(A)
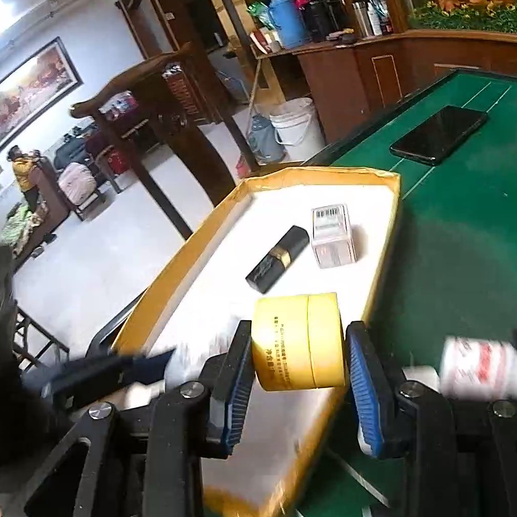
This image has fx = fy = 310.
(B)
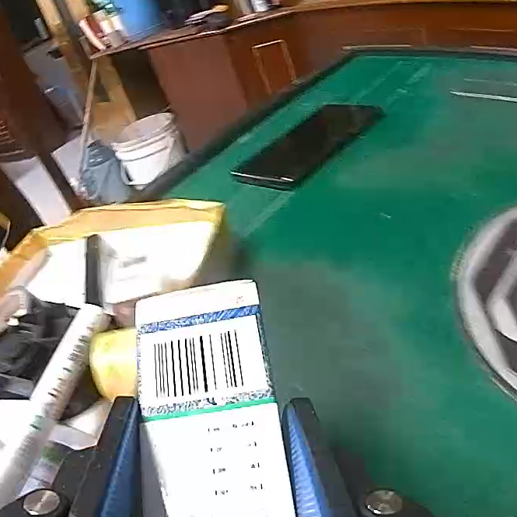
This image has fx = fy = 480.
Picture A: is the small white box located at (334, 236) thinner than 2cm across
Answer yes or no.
no
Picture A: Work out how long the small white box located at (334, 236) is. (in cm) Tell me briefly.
Roughly 5.4cm at its longest.
